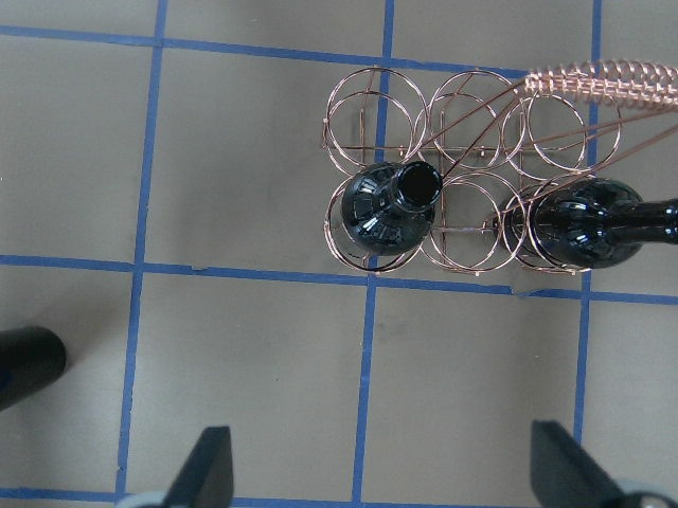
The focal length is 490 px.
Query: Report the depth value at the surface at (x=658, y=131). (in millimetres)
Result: 552 millimetres from the camera.
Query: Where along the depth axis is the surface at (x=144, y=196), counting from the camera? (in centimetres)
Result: Approximately 51.2 centimetres.
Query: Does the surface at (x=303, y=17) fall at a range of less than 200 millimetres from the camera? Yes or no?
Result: No.
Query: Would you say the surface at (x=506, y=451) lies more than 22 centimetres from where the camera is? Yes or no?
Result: Yes.
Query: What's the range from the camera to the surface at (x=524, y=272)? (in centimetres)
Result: 53.6 centimetres, roughly.
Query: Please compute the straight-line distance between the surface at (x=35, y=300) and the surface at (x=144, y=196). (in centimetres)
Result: They're about 15.4 centimetres apart.
